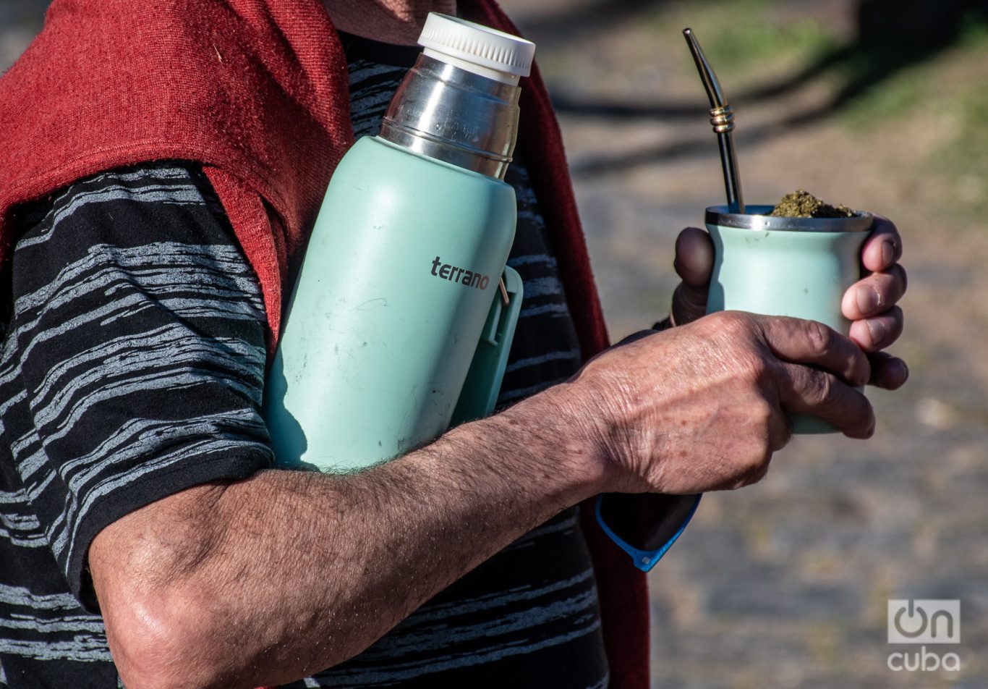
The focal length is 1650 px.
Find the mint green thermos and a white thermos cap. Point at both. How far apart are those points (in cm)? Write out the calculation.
Mint green thermos: at (406, 266), depth ~ 75.1 cm
White thermos cap: at (477, 48), depth ~ 74.6 cm
Difference across the image ~ 10.3 cm
Depth difference = 75.1 - 74.6 = 0.5 cm
Straight-line distance = sqrt(difference across the image**2 + depth difference**2) = sqrt(10.3**2 + 0.5**2) = 10.3 cm
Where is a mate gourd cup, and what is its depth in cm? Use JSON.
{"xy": [785, 269], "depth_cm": 84.3}
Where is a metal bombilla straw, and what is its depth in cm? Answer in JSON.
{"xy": [718, 124], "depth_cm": 88.8}
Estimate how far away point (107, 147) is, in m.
0.738
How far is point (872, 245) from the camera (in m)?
0.866
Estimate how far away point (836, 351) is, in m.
0.847
